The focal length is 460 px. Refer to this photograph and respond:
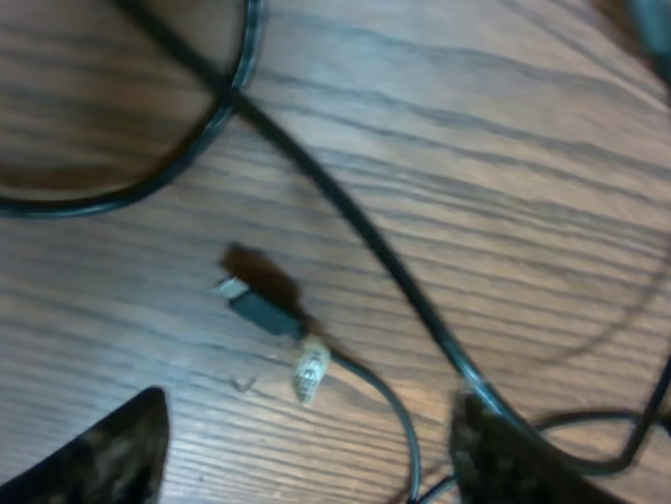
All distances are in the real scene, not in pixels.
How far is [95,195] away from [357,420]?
120 mm

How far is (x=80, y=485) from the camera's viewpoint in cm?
5.9

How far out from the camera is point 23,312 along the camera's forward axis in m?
0.13

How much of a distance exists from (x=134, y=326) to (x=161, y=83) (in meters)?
0.07

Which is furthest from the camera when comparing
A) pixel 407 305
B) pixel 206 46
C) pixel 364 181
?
pixel 407 305

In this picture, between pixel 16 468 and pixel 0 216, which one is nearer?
pixel 0 216

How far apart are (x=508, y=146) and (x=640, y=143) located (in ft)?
0.16

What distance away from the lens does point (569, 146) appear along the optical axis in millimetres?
151

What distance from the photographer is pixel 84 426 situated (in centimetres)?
14.6

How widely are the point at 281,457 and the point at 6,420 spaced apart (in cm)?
9.4

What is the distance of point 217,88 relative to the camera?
118mm

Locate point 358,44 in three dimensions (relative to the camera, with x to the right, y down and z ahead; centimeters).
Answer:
(0.6, -5.6, 12.4)

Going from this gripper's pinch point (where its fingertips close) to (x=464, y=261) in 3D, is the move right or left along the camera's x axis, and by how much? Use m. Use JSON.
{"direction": "right", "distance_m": 0.050}

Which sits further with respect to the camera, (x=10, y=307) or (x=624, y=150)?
(x=624, y=150)

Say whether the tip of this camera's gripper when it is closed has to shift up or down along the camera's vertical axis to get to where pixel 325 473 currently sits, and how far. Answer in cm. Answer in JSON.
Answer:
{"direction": "down", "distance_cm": 5.4}

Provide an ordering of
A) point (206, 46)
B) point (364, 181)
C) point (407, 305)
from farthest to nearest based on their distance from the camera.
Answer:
point (407, 305) → point (364, 181) → point (206, 46)

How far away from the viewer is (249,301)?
0.14 meters

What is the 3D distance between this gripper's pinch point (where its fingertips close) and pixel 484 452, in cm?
3.5

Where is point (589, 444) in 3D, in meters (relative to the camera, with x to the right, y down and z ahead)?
(0.115, 0.087, 0.210)

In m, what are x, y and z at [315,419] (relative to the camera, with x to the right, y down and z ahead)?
(-0.008, 0.062, 0.168)

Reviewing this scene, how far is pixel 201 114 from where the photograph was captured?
0.12 m

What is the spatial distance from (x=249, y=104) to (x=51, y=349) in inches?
3.75

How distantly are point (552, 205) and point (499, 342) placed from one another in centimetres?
5.4

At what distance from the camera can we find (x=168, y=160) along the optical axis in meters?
0.12

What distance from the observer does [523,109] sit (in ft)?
0.47

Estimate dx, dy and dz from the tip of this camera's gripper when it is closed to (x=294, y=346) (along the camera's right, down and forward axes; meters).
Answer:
(-0.009, -0.002, 0.059)

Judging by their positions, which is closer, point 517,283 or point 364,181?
point 364,181
